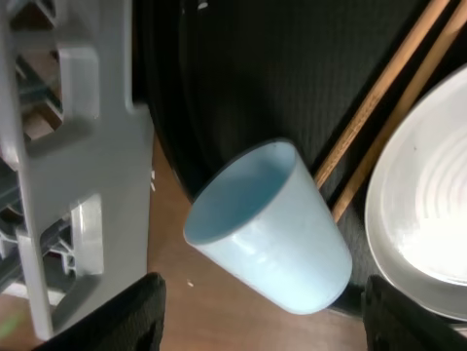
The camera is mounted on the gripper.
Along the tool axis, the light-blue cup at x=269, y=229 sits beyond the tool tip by 1.9in.
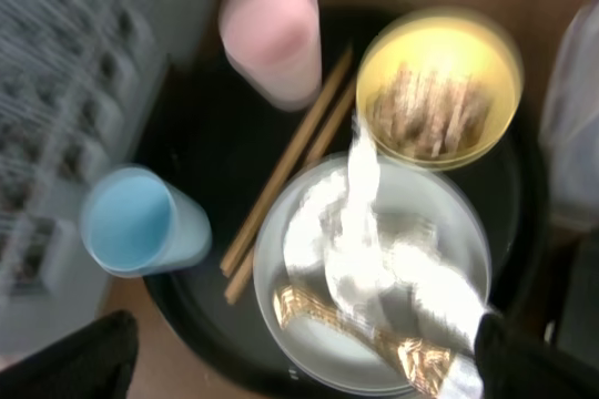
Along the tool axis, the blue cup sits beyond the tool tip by 7.6in.
